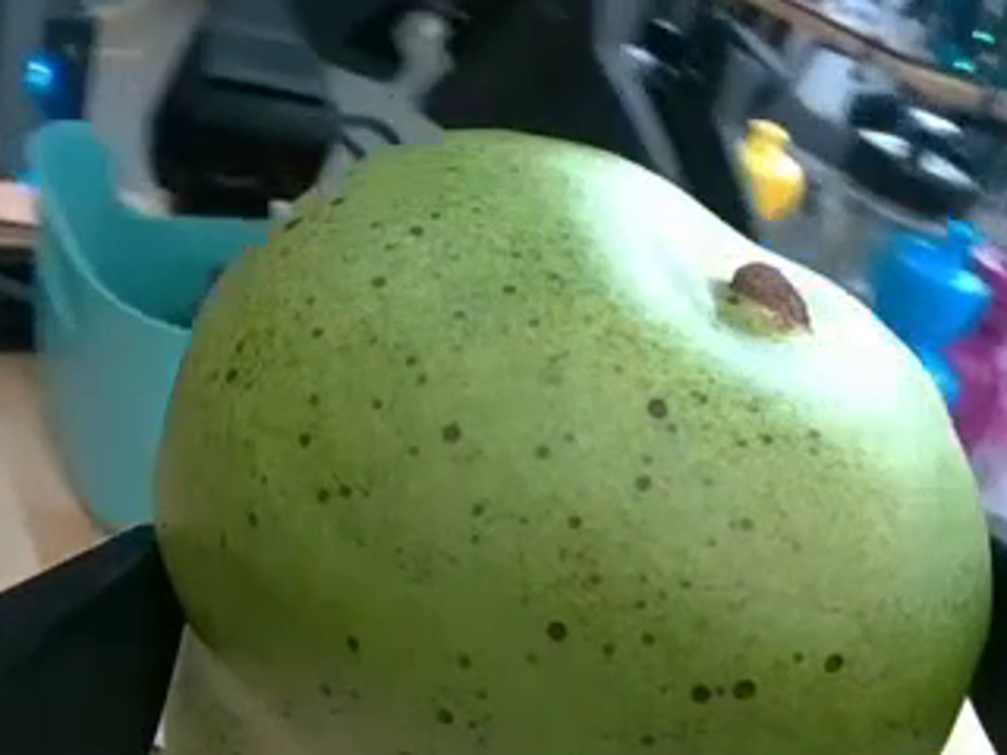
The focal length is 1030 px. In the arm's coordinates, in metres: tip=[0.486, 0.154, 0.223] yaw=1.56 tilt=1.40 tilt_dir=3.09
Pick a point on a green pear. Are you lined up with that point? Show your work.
Green pear: pixel (574, 536)
Going straight down, the gripper lands at: (585, 574)
Error right in the picture ~ -0.010 m
Error up in the picture ~ -0.023 m (as if seen from straight overhead; perspective puts the point's pixel above the landing spot)
Picture right, in the arm's axes = (cos(yaw), sin(yaw)) = (cos(1.56), sin(1.56)) = (0.011, 1.000)
Picture up, in the arm's axes = (-sin(yaw), cos(yaw)) = (-1.000, 0.011)
Move = error right * picture right + error up * picture up = -0.010 * (0.011, 1.000) + (-0.023) * (-1.000, 0.011) = (0.023, -0.010) m
New position = tip + move = (0.486, 0.154) + (0.023, -0.010) = (0.509, 0.144) m
Distance to move = sqrt(0.023**2 + (-0.010)**2) = 0.025 m
Lined up (within 0.02 m)? 0.025 >= 0.02, so no
